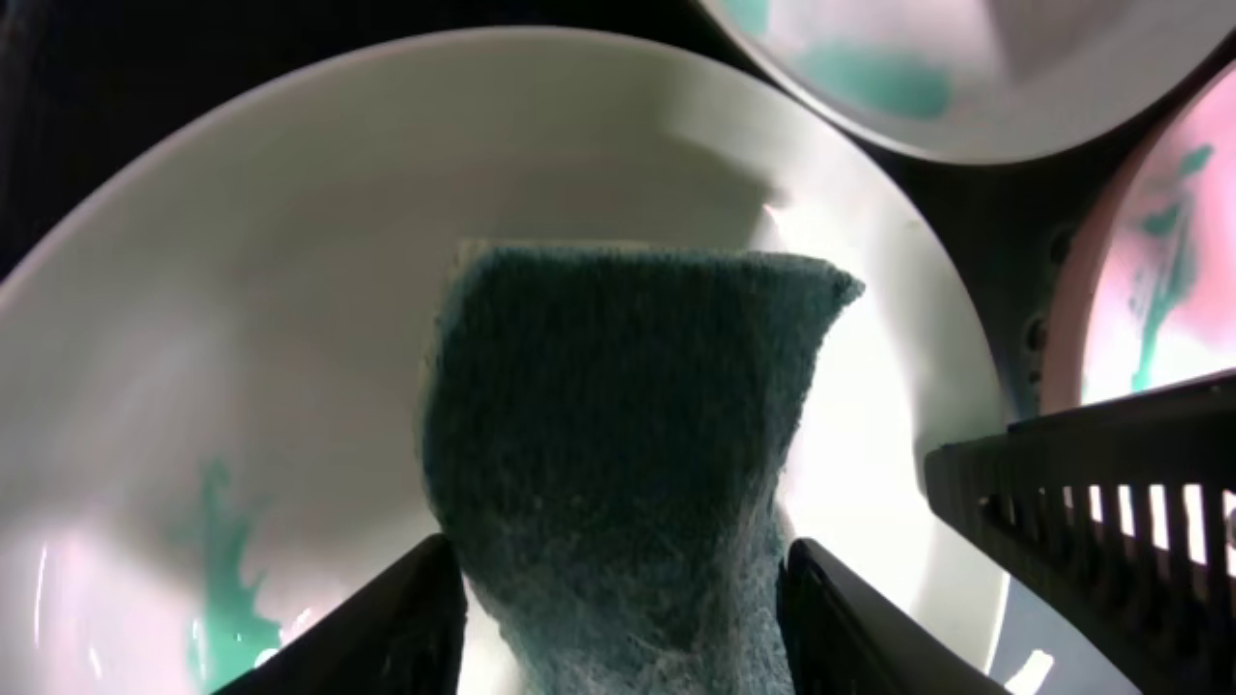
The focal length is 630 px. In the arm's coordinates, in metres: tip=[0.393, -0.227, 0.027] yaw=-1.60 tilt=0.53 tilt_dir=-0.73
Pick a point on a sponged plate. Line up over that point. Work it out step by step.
Sponged plate: pixel (252, 348)
Where the gripper would land: (569, 516)
Error right in the picture ≈ -0.053 m
Error up in the picture ≈ 0.032 m
Picture right, in the arm's axes = (cos(yaw), sin(yaw)) = (cos(-1.60), sin(-1.60)) = (-0.029, -1.000)
Picture up, in the arm's axes = (-sin(yaw), cos(yaw)) = (1.000, -0.029)
Move = error right × picture right + error up × picture up = -0.053 × (-0.029, -1.000) + 0.032 × (1.000, -0.029) = (0.034, 0.052) m
New position = tip + move = (0.393, -0.227) + (0.034, 0.052) = (0.427, -0.175) m
Length of the move = √(0.034² + 0.052²) = 0.062 m
Lined up to begin with (within 0.02 m)? 0.062 ≥ 0.02, so no
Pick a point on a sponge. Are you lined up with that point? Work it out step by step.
Sponge: pixel (618, 444)
Where the gripper would land: (569, 516)
Error right in the picture ≈ -0.004 m
Error up in the picture ≈ 0.021 m
Picture right, in the arm's axes = (cos(yaw), sin(yaw)) = (cos(-1.60), sin(-1.60)) = (-0.029, -1.000)
Picture up, in the arm's axes = (-sin(yaw), cos(yaw)) = (1.000, -0.029)
Move = error right × picture right + error up × picture up = -0.004 × (-0.029, -1.000) + 0.021 × (1.000, -0.029) = (0.021, 0.003) m
New position = tip + move = (0.393, -0.227) + (0.021, 0.003) = (0.414, -0.224) m
Length of the move = √(0.021² + 0.003²) = 0.021 m
Lined up (within 0.02 m)? 0.021 ≥ 0.02, so no
